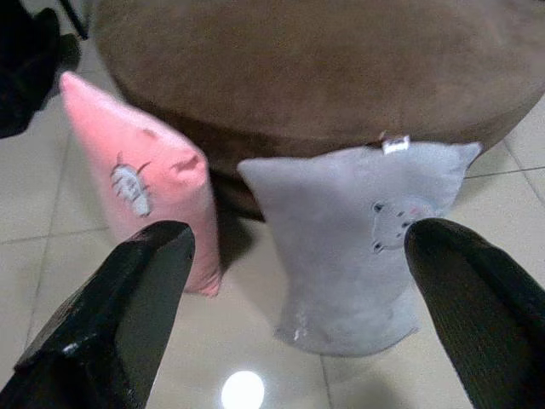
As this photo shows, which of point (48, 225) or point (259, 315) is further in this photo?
point (48, 225)

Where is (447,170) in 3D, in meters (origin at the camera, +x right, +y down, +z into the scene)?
(0.211, -0.042, 0.420)

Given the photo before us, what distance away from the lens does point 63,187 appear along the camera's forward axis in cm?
88.8

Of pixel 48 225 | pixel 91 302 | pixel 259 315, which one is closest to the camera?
pixel 91 302

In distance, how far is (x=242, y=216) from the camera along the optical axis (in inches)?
31.89

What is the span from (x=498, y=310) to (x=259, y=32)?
504mm

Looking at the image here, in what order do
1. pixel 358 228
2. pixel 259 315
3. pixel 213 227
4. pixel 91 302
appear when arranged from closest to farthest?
pixel 91 302 < pixel 358 228 < pixel 213 227 < pixel 259 315

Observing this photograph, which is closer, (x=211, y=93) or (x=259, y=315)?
(x=211, y=93)

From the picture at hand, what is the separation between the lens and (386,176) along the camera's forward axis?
0.419 metres

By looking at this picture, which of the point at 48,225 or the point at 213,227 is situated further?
the point at 48,225

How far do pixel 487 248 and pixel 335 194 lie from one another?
346 mm

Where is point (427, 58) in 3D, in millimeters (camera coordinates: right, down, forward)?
(207, -199, 466)

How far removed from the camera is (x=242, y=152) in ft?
1.706

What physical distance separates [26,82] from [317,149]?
928 mm

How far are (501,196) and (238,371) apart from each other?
0.721 meters

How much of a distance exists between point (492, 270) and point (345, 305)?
18.31 inches

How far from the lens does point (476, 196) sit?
0.827 m

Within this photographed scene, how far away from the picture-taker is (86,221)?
843 mm

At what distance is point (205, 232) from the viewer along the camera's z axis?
0.573 metres

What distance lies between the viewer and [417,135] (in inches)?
17.86

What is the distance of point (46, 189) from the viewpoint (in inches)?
34.99

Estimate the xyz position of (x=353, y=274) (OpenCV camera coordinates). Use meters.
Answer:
(0.108, 0.095, 0.473)

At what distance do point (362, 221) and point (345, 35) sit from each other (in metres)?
0.261
